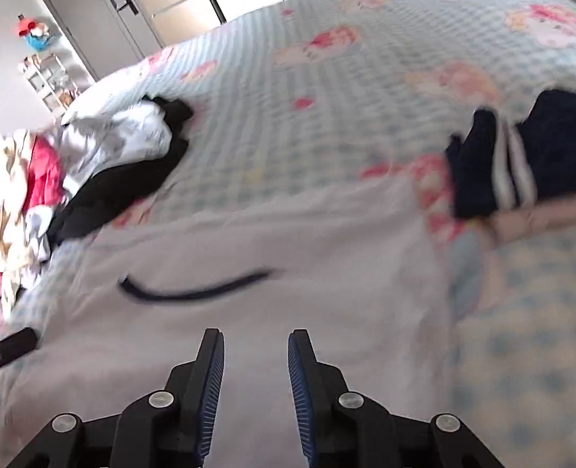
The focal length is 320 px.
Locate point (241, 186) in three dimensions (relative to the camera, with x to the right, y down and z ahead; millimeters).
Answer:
(-51, -53, 353)

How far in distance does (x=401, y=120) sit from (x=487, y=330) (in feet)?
0.888

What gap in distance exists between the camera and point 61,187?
1.406 feet

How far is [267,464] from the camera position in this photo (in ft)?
0.473

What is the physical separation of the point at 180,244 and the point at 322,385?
254 mm

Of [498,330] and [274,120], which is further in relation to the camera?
[274,120]

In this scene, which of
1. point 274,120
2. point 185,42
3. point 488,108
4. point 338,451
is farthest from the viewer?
point 185,42

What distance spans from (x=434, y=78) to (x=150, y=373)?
50.3 cm

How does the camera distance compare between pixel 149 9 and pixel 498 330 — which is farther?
pixel 149 9

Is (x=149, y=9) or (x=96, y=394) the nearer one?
(x=96, y=394)

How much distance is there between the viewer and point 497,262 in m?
0.188

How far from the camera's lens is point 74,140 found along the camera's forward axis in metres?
0.477

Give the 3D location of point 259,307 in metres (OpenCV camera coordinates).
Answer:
(-0.021, 0.053, 0.232)

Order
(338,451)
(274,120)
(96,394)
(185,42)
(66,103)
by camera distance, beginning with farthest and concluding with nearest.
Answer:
(66,103)
(185,42)
(274,120)
(96,394)
(338,451)

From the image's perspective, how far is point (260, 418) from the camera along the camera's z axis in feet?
0.546

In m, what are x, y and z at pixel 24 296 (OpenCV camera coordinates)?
(-0.389, 0.087, 0.357)

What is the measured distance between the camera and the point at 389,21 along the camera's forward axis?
0.614 meters

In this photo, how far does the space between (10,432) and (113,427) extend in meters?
0.318

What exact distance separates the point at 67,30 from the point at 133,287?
318.5 cm

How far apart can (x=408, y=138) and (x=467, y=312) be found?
215 millimetres

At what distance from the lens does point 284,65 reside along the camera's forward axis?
23.98 inches

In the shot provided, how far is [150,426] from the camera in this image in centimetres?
5.9

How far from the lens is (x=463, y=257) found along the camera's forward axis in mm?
199
